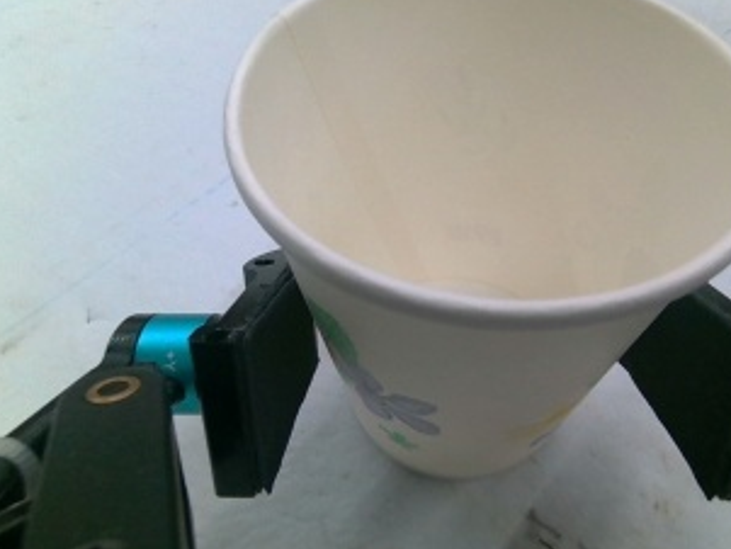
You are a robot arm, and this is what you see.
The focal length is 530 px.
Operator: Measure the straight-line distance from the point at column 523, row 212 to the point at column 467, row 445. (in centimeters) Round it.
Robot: 4
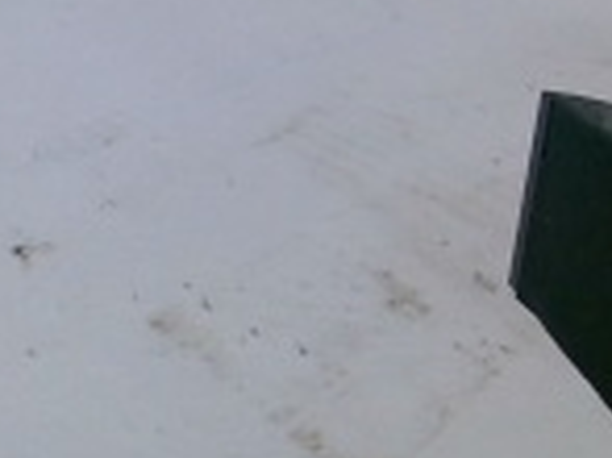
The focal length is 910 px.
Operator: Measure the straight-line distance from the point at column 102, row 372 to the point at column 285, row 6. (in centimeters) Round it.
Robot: 29
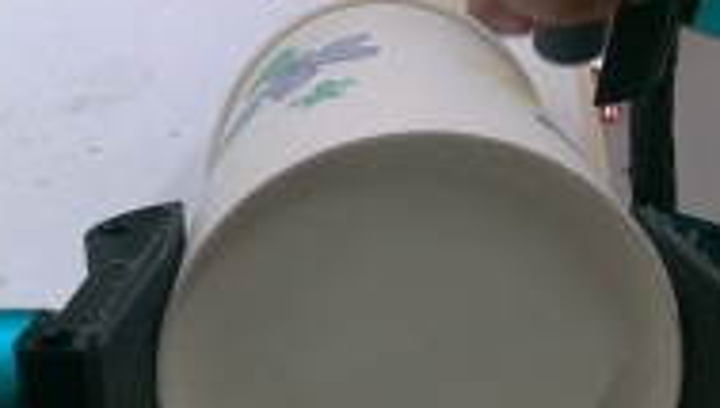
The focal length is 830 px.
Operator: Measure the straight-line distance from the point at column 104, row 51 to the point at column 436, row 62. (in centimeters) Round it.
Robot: 31
